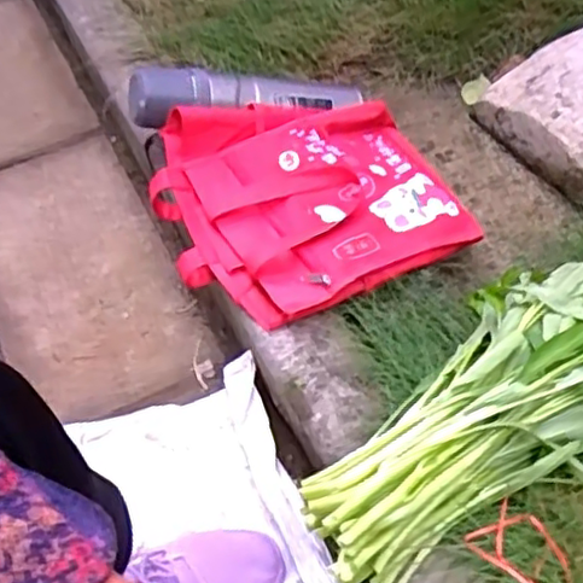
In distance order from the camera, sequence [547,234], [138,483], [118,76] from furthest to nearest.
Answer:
[118,76], [547,234], [138,483]

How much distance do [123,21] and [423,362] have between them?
705mm

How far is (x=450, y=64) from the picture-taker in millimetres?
1069

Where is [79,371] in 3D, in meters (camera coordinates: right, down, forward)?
(-0.253, 0.095, 0.922)

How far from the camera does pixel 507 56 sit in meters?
1.072

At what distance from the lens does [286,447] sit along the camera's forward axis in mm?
830

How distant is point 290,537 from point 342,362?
0.164m

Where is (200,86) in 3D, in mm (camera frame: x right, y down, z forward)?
(-103, -234, 876)

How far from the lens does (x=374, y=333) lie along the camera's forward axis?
0.729m

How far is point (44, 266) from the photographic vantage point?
40.68 inches

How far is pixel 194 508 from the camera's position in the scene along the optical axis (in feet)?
2.572

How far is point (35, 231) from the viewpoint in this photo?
1.083 metres

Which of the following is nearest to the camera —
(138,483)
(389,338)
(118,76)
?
(389,338)

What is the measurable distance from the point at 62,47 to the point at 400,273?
927 millimetres

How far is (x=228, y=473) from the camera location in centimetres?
80.9

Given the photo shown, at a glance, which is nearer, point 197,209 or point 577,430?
point 577,430

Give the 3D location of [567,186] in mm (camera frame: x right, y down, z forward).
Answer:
(329, -125, 899)

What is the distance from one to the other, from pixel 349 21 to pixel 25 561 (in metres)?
0.960

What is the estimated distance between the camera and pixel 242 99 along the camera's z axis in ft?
2.911

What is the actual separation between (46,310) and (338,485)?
0.551 metres

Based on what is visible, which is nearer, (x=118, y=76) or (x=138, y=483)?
(x=138, y=483)

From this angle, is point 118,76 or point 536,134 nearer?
point 536,134

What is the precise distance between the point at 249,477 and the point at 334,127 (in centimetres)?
40.8
